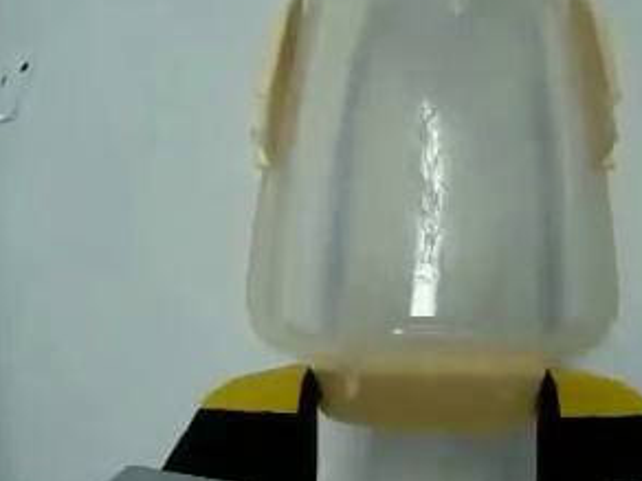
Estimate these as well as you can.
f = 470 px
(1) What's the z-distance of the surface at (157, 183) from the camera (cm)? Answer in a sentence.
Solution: The z-distance from the camera to the surface at (157, 183) is 27.4 centimetres.
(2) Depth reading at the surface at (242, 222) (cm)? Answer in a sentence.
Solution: The surface at (242, 222) sits 25.0 centimetres from the camera.
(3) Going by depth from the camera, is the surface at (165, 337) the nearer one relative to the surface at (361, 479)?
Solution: No.
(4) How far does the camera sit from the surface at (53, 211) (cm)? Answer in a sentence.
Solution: The camera is separated from the surface at (53, 211) by 29.6 centimetres.
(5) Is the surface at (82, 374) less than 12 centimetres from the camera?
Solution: No.
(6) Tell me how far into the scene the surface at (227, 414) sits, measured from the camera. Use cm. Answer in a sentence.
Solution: Seen from the camera, the surface at (227, 414) lies at a depth of 9.8 centimetres.
